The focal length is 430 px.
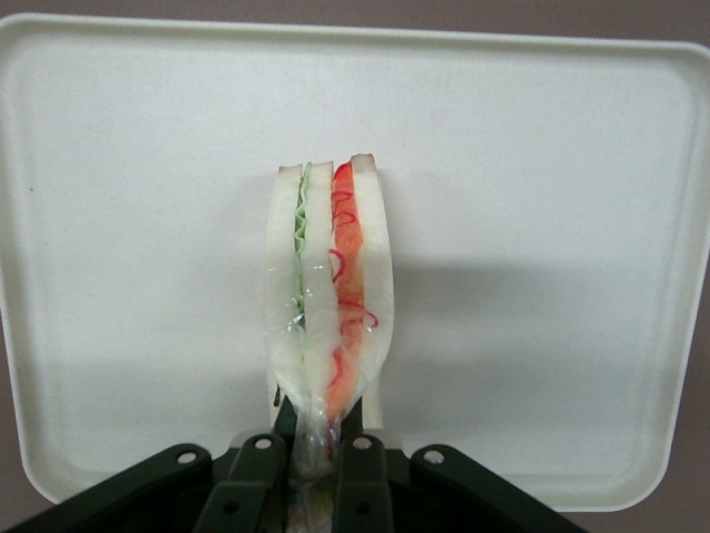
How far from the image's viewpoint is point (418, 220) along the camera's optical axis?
0.766ft

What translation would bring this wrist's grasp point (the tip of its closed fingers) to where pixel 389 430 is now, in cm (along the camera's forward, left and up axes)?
(9.4, -3.1, -4.2)

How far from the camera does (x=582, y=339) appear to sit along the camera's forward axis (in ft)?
0.82

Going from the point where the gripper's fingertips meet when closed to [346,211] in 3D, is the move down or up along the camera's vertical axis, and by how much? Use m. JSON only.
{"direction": "up", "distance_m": 0.077}

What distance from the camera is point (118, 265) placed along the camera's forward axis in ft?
0.77

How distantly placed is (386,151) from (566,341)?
0.15m

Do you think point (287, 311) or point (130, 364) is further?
point (130, 364)

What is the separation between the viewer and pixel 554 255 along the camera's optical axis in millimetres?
239

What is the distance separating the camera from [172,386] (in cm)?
24.8

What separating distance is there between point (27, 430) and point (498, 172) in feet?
1.00

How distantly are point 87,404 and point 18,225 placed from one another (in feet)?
0.35

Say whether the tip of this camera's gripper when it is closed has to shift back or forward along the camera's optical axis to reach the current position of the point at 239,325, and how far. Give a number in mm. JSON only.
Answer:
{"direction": "forward", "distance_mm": 79}

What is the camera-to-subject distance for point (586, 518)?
0.901ft

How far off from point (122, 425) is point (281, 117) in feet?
0.66

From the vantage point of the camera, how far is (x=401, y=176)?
0.750 ft

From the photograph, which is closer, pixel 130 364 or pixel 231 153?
pixel 231 153

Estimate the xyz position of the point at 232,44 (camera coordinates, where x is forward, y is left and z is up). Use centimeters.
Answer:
(21.3, 6.3, 11.3)

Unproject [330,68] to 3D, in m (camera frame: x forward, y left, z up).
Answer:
(0.217, 0.014, 0.103)

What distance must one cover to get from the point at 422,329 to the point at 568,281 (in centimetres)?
8.7

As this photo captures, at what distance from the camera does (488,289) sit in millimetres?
242

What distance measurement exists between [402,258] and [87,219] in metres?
0.17

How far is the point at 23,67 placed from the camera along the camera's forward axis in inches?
8.33

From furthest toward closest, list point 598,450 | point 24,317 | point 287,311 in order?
point 598,450 → point 24,317 → point 287,311

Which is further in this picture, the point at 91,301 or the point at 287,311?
the point at 91,301

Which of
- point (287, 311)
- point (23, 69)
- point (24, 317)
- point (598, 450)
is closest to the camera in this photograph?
point (287, 311)

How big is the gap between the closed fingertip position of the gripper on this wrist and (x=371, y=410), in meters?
0.05

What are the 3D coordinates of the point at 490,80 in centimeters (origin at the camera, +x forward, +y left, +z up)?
(22.0, -6.8, 9.9)
